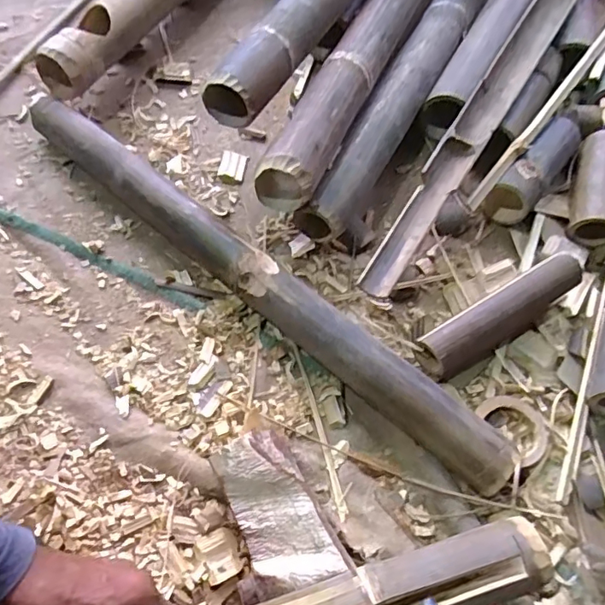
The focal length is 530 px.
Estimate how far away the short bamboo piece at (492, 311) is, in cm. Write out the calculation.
Opposite edges: (421, 366), (582, 265)
Actual size ≈ 20.2 cm
Size in the image = √((582 - 421)² + (366 - 265)²) = 190 px
Depth = focal length · actual size / size in the image = 530 · 20.2 / 190 = 56.3 cm
